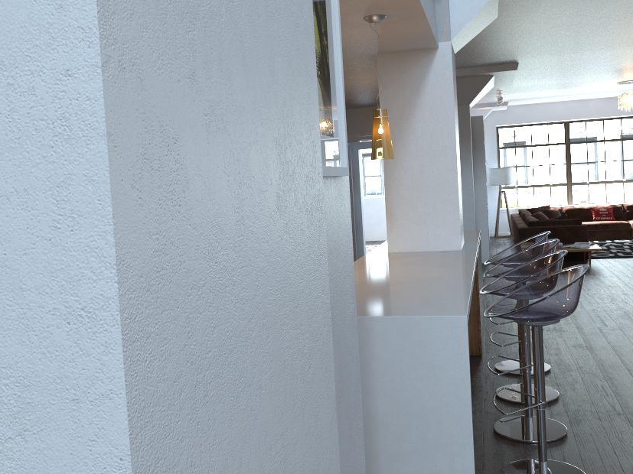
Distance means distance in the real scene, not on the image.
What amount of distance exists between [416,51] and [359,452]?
433 centimetres

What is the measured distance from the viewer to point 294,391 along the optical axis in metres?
0.84

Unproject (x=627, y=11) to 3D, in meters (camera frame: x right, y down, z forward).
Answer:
(3.08, -2.24, 6.68)

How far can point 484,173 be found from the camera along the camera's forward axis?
36.3 feet

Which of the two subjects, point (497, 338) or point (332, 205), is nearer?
point (332, 205)

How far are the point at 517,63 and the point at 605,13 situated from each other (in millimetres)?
2787

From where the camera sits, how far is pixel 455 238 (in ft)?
18.1

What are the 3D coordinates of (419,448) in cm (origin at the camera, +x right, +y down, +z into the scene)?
(46, 94, 305)

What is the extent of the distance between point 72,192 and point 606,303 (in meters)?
7.63

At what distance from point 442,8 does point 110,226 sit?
514 centimetres

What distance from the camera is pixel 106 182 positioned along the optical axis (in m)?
0.45

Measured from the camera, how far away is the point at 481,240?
11183 millimetres

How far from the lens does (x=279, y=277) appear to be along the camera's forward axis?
2.63 feet

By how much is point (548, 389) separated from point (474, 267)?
0.96m

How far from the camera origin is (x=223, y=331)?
0.63 m

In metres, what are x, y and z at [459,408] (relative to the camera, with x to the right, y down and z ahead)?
(0.62, 0.75, 2.99)

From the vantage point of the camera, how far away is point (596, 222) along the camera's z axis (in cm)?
1374

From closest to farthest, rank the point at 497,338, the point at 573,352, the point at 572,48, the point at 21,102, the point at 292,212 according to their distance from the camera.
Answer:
the point at 21,102 → the point at 292,212 → the point at 573,352 → the point at 497,338 → the point at 572,48

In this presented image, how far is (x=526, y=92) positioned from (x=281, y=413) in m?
13.4

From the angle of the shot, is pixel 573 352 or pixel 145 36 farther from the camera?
pixel 573 352

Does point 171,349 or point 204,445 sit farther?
point 204,445

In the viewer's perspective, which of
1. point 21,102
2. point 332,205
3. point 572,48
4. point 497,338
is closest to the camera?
point 21,102

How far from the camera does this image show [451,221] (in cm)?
552
